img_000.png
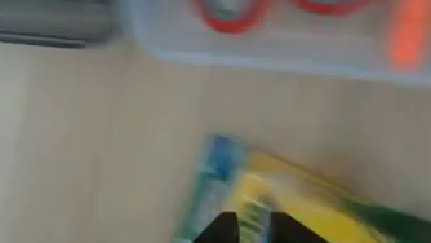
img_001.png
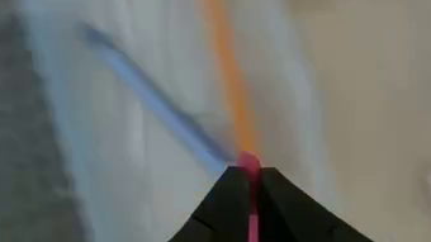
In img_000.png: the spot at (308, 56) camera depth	6.7 in
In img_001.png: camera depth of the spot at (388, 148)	9.3 in
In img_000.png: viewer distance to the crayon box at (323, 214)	6.3 in
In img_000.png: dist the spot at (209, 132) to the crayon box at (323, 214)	2.4 in
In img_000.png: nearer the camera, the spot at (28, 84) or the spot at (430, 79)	the spot at (430, 79)
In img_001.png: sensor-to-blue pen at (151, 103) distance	10.1 in
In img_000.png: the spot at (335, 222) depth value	6.2 in
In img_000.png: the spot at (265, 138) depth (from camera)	7.1 in
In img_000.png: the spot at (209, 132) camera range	7.3 in
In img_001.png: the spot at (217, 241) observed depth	2.6 in
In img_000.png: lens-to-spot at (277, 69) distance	6.9 in
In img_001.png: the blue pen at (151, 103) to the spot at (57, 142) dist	2.6 in
